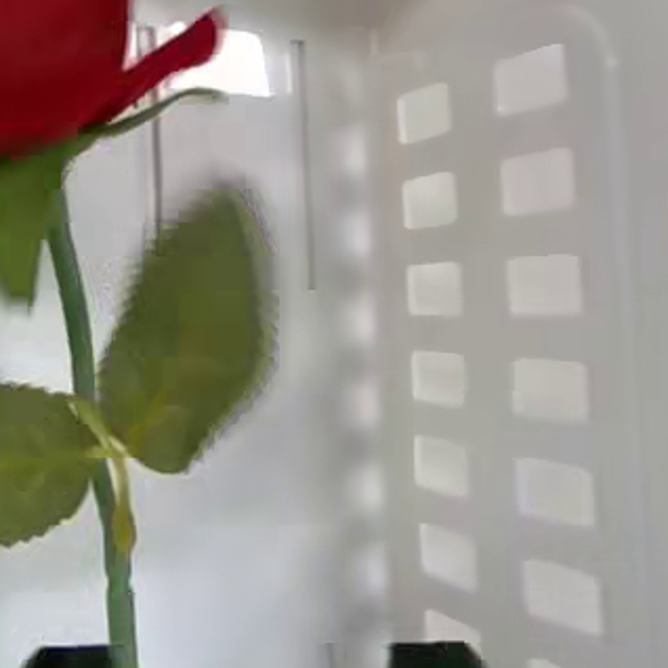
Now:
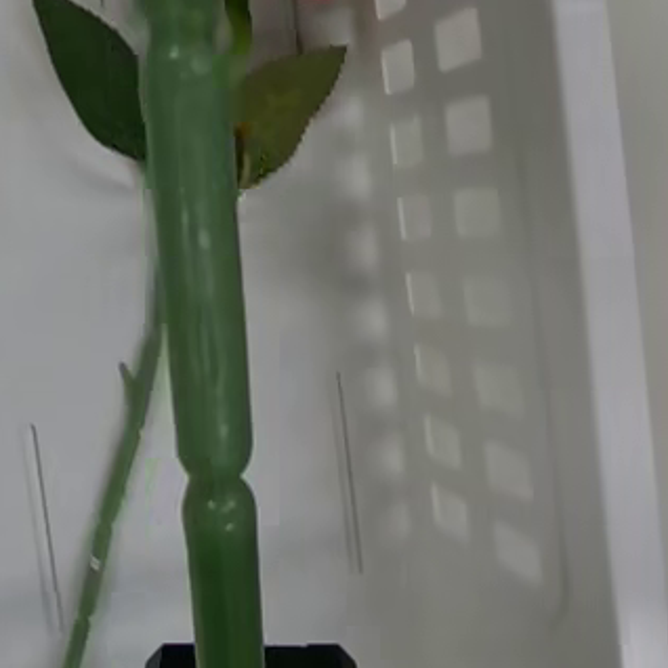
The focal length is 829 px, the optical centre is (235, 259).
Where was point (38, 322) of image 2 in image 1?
out of view
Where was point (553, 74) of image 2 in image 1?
out of view
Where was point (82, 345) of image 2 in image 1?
[23, 624]
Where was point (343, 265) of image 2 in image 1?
[342, 508]
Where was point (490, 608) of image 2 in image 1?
out of view
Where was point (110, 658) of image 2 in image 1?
out of view
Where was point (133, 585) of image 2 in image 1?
out of view
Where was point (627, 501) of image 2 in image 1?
out of view
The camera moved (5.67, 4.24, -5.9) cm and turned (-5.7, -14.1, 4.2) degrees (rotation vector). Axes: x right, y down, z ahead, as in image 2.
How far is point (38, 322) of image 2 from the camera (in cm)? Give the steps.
Same point in image 1: out of view, so can't triangulate
Depth by eye ~ 27.4 cm
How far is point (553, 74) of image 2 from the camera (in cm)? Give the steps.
Same point in image 1: out of view, so can't triangulate
Depth by eye ~ 19.5 cm
